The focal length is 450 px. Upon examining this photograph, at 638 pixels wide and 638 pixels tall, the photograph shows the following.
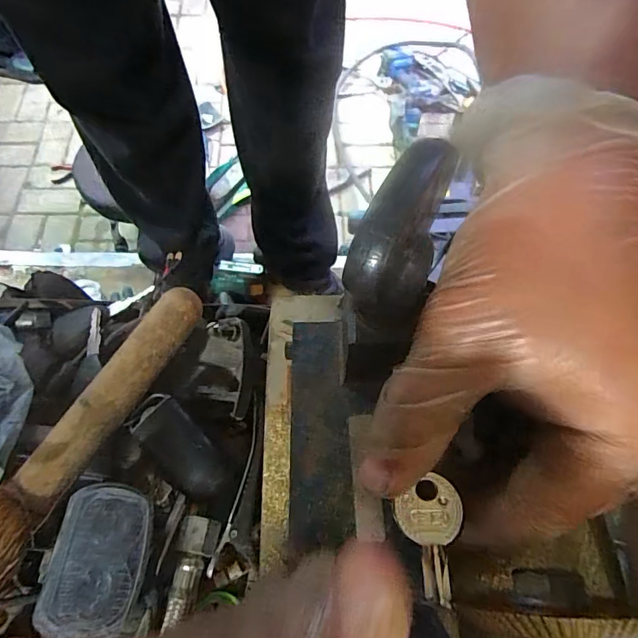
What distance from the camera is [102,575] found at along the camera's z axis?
182 mm

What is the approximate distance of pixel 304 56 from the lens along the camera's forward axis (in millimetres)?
567

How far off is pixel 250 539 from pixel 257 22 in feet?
1.85

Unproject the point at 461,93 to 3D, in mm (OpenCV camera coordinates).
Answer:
(471, -746, 1528)

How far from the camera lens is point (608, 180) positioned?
0.388ft

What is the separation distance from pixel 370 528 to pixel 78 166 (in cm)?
122.8

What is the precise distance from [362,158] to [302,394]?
143.1 cm

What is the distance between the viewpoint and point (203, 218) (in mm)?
784

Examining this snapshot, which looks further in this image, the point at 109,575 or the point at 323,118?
the point at 323,118

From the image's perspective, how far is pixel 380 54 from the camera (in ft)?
5.42

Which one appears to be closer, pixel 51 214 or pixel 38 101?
pixel 51 214

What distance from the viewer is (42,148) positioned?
1435 millimetres

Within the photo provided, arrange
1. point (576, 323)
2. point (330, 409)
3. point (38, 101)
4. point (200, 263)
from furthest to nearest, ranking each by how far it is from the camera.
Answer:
1. point (38, 101)
2. point (200, 263)
3. point (330, 409)
4. point (576, 323)

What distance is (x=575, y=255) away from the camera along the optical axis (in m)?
0.11

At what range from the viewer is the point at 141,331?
9.14 inches

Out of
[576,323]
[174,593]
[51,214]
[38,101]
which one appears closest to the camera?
[576,323]

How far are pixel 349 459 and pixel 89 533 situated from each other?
0.389 ft

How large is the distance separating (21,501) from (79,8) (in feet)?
1.70

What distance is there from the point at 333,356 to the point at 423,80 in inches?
68.67

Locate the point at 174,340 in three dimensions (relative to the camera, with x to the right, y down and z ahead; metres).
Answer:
(-0.077, 0.012, 0.237)

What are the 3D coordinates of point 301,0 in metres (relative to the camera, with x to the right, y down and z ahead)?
(-0.021, -0.363, 0.525)

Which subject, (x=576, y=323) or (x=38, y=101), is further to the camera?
(x=38, y=101)

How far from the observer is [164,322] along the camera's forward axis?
234 millimetres
